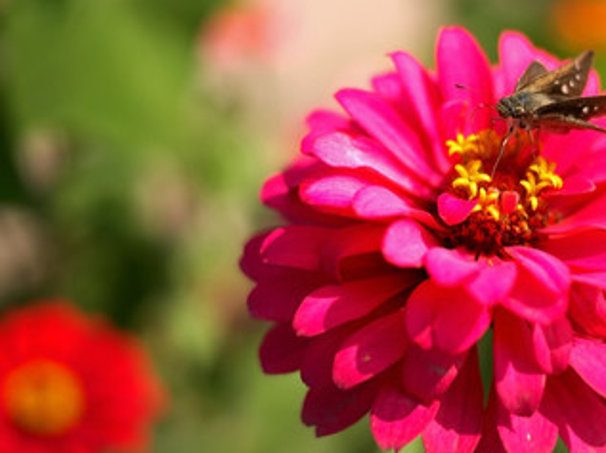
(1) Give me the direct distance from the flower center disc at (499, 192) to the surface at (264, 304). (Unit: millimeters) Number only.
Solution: 42
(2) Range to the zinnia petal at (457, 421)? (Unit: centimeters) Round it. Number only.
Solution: 23
